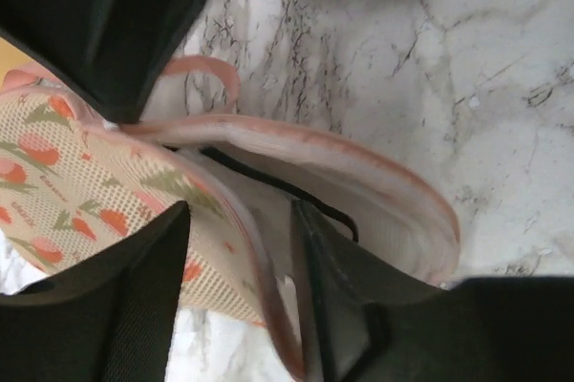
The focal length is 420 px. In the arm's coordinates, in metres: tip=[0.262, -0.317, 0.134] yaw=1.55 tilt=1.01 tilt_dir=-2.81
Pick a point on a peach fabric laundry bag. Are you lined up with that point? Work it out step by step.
Peach fabric laundry bag: pixel (77, 176)
Going straight down, the gripper lands at: (239, 209)
Gap right in the picture ≈ -0.083 m
Gap up in the picture ≈ 0.012 m
Picture right, in the arm's axes = (cos(yaw), sin(yaw)) = (cos(1.55), sin(1.55)) = (0.021, 1.000)
Picture up, in the arm's axes = (-sin(yaw), cos(yaw)) = (-1.000, 0.021)
Move = gap right × picture right + gap up × picture up = -0.083 × (0.021, 1.000) + 0.012 × (-1.000, 0.021) = (-0.014, -0.083) m
Target = tip + move = (0.262, -0.317) + (-0.014, -0.083) = (0.248, -0.400) m
Distance to move = √((-0.014)² + (-0.083)²) = 0.084 m
Lined up (within 0.02 m)? 0.084 ≥ 0.02, so no
